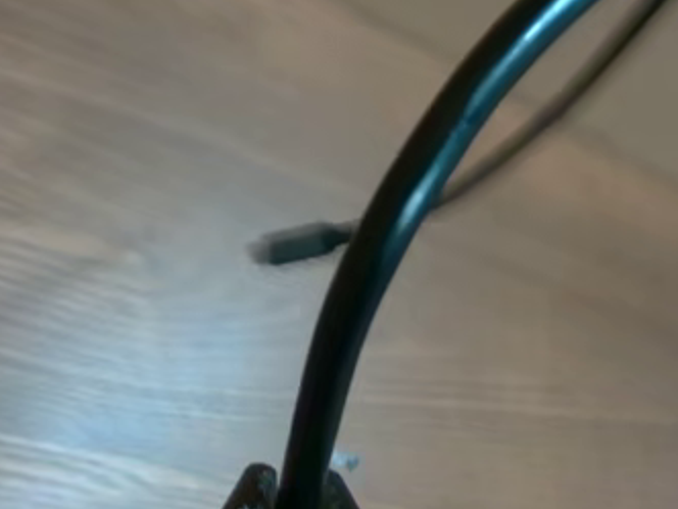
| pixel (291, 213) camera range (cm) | 47.6 |
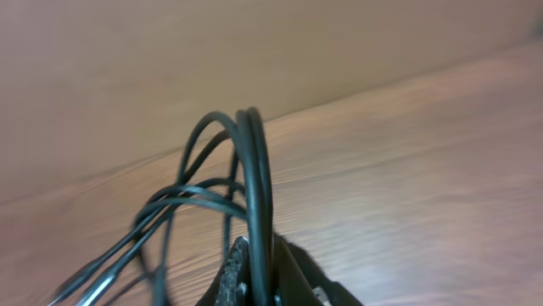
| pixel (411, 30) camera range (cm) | 47.4 |
